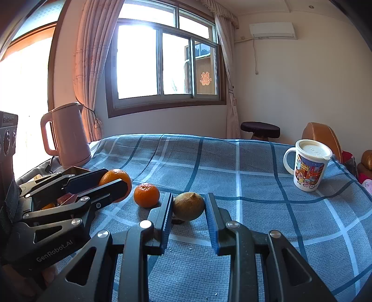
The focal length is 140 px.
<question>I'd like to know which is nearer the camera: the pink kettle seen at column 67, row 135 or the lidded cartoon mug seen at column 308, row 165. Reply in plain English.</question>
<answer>It looks like the lidded cartoon mug is nearer.</answer>
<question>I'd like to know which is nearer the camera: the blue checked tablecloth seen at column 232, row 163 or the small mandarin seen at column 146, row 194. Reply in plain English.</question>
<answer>It looks like the small mandarin is nearer.</answer>
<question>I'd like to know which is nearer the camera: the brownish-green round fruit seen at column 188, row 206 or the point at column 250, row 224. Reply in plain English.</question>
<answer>It looks like the brownish-green round fruit seen at column 188, row 206 is nearer.</answer>
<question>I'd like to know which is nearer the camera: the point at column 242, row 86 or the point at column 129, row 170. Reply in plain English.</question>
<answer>It looks like the point at column 129, row 170 is nearer.</answer>
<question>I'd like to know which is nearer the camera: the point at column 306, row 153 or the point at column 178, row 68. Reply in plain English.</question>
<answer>It looks like the point at column 306, row 153 is nearer.</answer>
